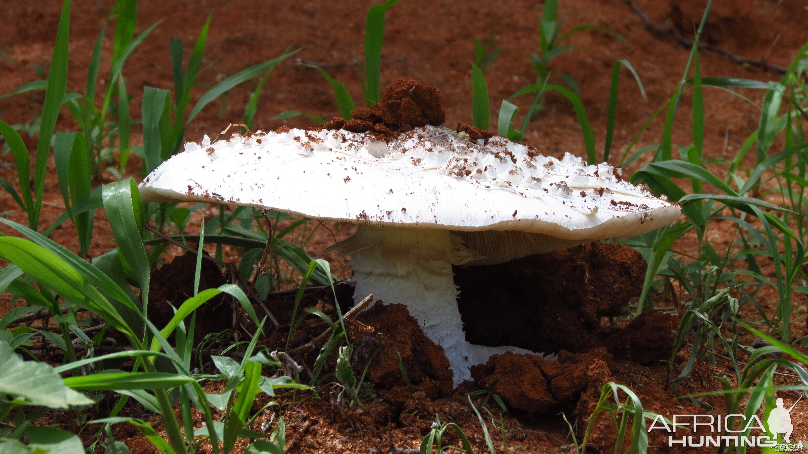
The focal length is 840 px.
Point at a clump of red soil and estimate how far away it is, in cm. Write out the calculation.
Pixel: (549, 296)
Edges: (461, 314), (644, 277)
Apparent size = √((644 - 461)² + (314 - 277)²) = 187 px
True size ≈ 8.0 cm
Distance from the camera = focal length · true size / apparent size = 840 · 8.0 / 187 = 35.9 cm
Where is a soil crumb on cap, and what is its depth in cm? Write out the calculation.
Pixel: (395, 111)
Edges: (318, 128), (439, 99)
Apparent size = √((439 - 318)² + (128 - 99)²) = 124 px
True size ≈ 4.7 cm
Distance from the camera = focal length · true size / apparent size = 840 · 4.7 / 124 = 31.8 cm
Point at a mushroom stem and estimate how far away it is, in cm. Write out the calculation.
Pixel: (415, 280)
Edges: (368, 225), (469, 379)
Apparent size = √((469 - 368)² + (379 - 225)²) = 184 px
True size ≈ 7.0 cm
Distance from the camera = focal length · true size / apparent size = 840 · 7.0 / 184 = 32.0 cm
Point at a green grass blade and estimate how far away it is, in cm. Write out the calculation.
Pixel: (128, 229)
Edges: (117, 181), (145, 313)
Apparent size = √((145 - 117)² + (313 - 181)²) = 135 px
True size ≈ 4.5 cm
Distance from the camera = focal length · true size / apparent size = 840 · 4.5 / 135 = 28.0 cm
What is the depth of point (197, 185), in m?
0.269
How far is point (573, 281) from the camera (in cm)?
36.0
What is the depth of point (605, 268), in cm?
36.5
